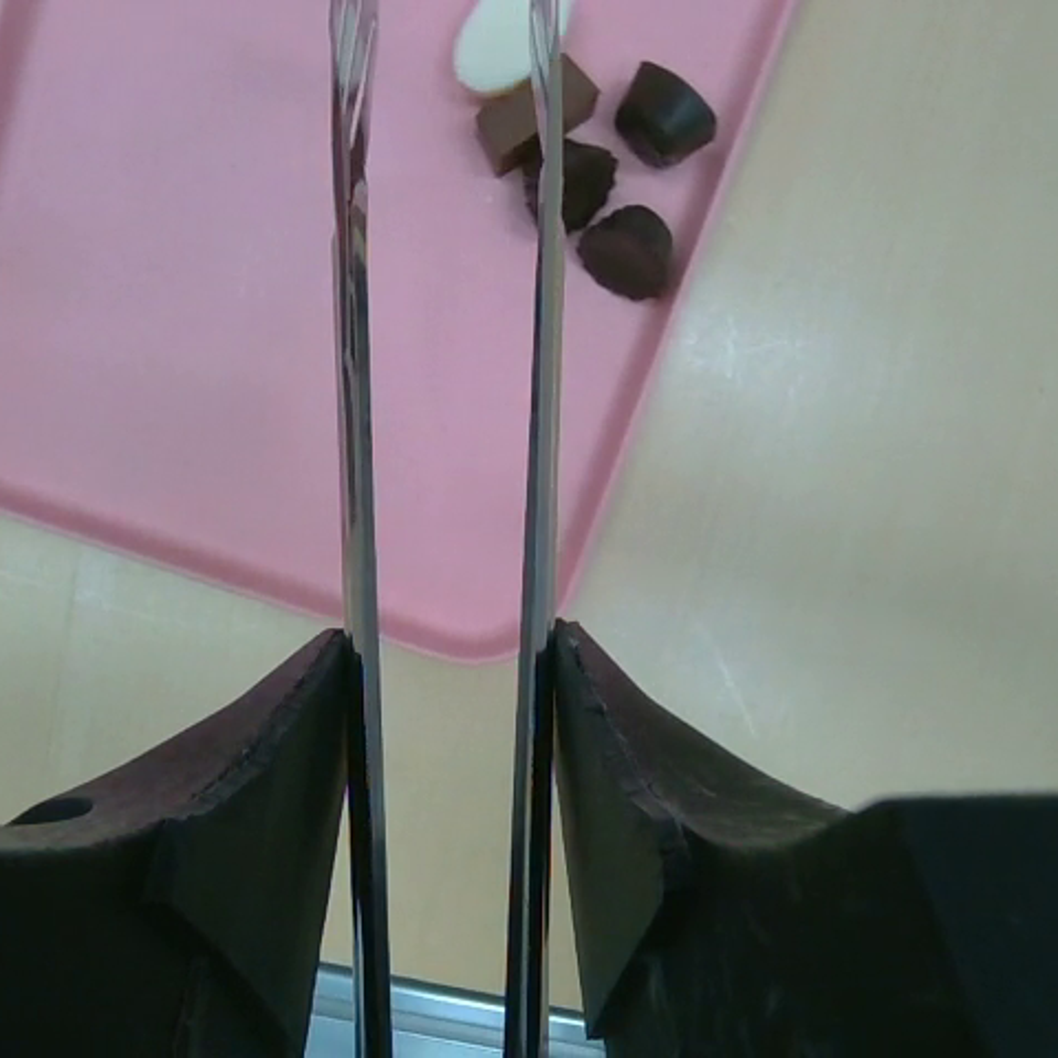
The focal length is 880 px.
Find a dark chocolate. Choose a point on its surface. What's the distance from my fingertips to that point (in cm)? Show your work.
Where the fingertips would meet: at (451, 648), depth: about 14.9 cm
Dark chocolate: at (666, 120), depth: about 24.6 cm
Ahead = object depth - fingertip depth = 24.6 - 14.9 = 9.7 cm
Right of the fingertips: about 5.8 cm
Down from the fingertips: about -13.7 cm
Total distance = sqrt(ahead^2 + right^2 + down^2) = sqrt(9.7^2 + 5.8^2 + (-13.7)^2) = 17.8 cm
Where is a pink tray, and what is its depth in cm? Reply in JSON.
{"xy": [122, 386], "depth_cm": 28.0}
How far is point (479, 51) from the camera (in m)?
0.25
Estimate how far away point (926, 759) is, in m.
0.31
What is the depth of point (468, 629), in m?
0.30
